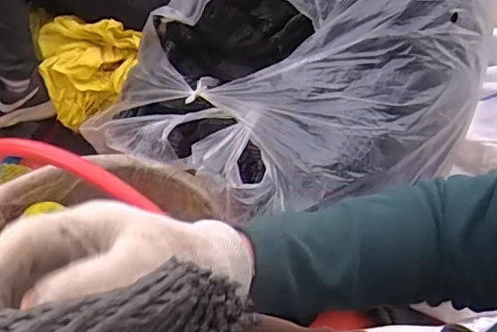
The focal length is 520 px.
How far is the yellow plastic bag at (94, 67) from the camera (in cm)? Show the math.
Opposite edges: (74, 17), (74, 131)
Physical span ≈ 21.5 cm
Span in the image = 131 − 17 = 114 px
Depth = focal length × physical span / span in the image = 520 × 21.5 / 114 = 98.1 cm
